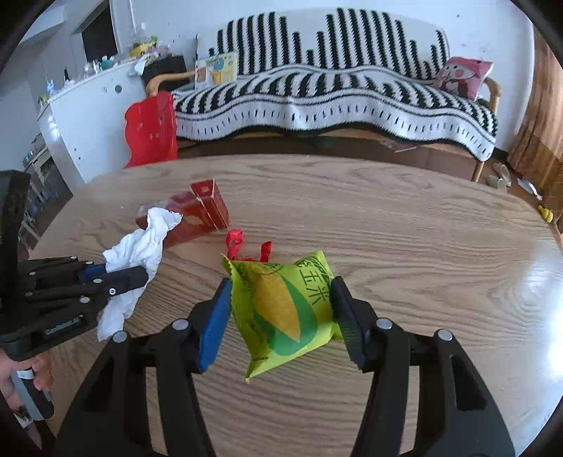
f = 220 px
At which pixel can you see a tissue, and how far away, in inches? Not visible? Then just say n/a. Answer: (141, 246), 6 inches
What is the distance between the camera and the spot at pixel (296, 359)? (Unit: inches) Roughly is fine. Answer: The depth is 5 inches.
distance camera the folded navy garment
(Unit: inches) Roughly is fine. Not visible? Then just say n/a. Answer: n/a
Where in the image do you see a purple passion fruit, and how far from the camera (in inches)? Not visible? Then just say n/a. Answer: n/a
